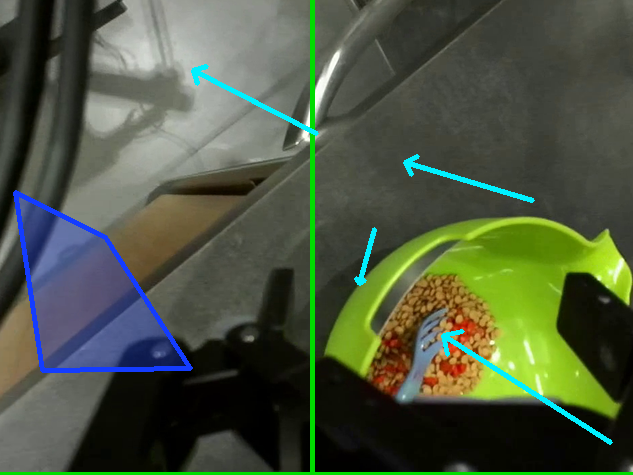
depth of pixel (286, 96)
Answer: 1.16 meters
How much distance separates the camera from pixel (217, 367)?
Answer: 0.11 meters
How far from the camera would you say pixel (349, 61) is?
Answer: 0.37 meters
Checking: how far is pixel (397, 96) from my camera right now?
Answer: 0.30 meters
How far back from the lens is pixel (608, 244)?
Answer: 0.27 meters
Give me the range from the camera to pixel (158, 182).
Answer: 1.06 meters
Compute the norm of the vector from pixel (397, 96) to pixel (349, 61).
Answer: 0.09 meters
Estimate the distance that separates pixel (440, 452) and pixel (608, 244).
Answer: 0.25 meters
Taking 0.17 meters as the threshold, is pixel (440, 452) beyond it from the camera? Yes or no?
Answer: No
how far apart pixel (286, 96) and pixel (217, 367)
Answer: 1.11 meters
